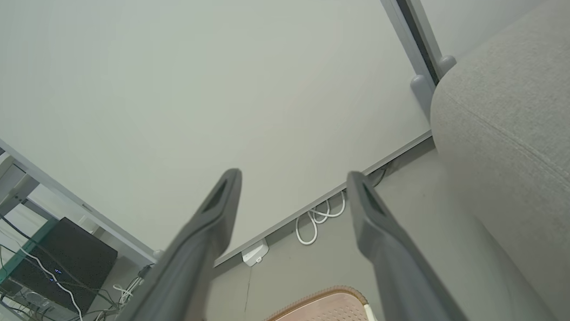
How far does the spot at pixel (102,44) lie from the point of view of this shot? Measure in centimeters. Somewhere near 58.3 cm.
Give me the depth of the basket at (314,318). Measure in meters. I'd say 0.499 m.
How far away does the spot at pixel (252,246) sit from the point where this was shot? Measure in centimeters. Roughly 93.5 cm from the viewpoint.
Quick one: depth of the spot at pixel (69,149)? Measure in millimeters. 702 mm, roughly.
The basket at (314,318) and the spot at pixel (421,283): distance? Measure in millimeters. The distance is about 520 mm.
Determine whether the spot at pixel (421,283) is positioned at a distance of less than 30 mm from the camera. No
